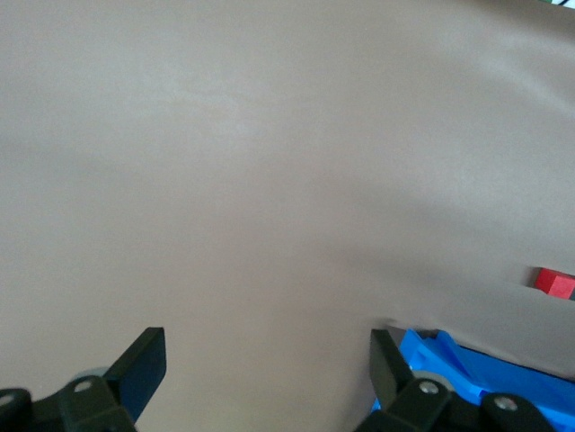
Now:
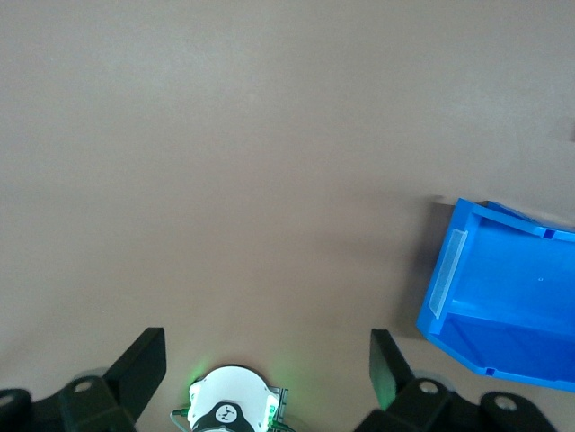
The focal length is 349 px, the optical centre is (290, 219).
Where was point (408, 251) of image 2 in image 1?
[357, 367]
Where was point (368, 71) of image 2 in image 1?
[333, 196]
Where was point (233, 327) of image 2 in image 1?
[175, 419]
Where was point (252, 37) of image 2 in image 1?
[223, 150]
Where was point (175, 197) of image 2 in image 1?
[131, 287]
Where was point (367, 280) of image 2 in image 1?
[314, 390]
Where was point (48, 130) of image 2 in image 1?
[12, 207]
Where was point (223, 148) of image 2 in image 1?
[184, 248]
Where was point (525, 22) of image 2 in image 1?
[482, 173]
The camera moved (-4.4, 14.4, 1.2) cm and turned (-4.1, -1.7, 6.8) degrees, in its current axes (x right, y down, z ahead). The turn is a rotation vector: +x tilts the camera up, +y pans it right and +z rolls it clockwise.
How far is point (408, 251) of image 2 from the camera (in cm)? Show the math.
Same point in image 1: (357, 367)
Lens distortion: small
Corrected for the turn = (357, 367) rotated by (4.1, 1.7, -6.8) degrees = (381, 330)
Parallax in y = 330 - 251 = 79 px
Pixels from centre = 330 - 219 = 111 px
Depth = (focal length · move down - pixels from centre · move ahead) / parallax = (349 · 14.4 - 111 · 1.2) / 79 = (5025.6 - 133.2) / 79 = 4892.4 / 79 = 61.9 cm
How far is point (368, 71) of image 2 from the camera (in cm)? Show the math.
Same point in image 1: (333, 196)
Lens distortion: small
Corrected for the turn = (333, 196) rotated by (4.1, 1.7, -6.8) degrees = (339, 165)
Parallax in y = 165 - 71 = 94 px
Pixels from centre = 165 - 219 = -54 px
Depth = (focal length · move down - pixels from centre · move ahead) / parallax = (349 · 14.4 - (-54) · 1.2) / 94 = (5025.6 - (-64.8)) / 94 = 5090.4 / 94 = 54.2 cm
